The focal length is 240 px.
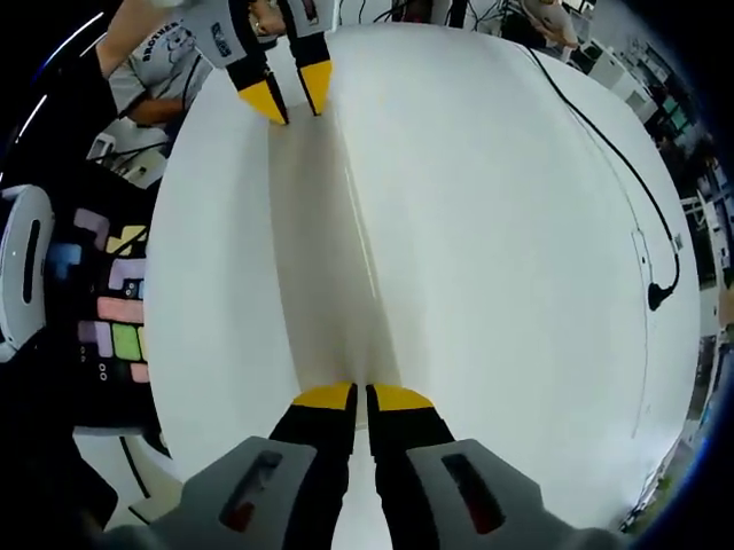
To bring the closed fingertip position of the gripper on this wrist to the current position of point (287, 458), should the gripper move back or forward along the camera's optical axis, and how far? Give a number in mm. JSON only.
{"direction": "back", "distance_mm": 79}

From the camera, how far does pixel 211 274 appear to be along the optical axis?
16.5 cm

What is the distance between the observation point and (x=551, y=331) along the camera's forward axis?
0.470ft

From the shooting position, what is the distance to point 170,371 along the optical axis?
0.150 metres

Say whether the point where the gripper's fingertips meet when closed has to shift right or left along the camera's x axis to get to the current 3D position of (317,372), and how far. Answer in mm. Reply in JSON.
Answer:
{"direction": "left", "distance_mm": 41}

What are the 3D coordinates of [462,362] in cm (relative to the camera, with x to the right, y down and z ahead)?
(6.6, 5.9, 14.4)

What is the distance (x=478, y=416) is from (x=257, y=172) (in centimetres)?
25.9

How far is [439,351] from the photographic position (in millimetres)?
147

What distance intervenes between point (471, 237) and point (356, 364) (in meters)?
0.118

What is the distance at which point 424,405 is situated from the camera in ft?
0.264

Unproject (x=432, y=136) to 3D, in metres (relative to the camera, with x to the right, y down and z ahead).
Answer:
(0.060, -0.120, 0.180)

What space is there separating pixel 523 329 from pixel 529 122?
0.751 ft

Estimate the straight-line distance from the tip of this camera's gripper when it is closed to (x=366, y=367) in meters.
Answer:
0.017

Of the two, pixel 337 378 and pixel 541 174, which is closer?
pixel 337 378

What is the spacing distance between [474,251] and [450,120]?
0.131 metres

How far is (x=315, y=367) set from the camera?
5.71 inches

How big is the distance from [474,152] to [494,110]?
8.6 cm

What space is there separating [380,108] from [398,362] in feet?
0.716

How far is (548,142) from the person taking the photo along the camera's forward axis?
0.179 metres

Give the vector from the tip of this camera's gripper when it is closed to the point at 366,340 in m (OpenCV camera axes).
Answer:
(-0.010, -0.014, 0.018)

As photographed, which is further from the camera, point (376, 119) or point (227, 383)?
point (376, 119)

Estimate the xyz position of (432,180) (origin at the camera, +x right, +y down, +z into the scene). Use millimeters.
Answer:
(53, -72, 171)

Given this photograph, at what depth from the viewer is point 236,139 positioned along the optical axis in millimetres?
193

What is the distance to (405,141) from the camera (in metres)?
0.180

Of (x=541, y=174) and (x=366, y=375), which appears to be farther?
(x=541, y=174)
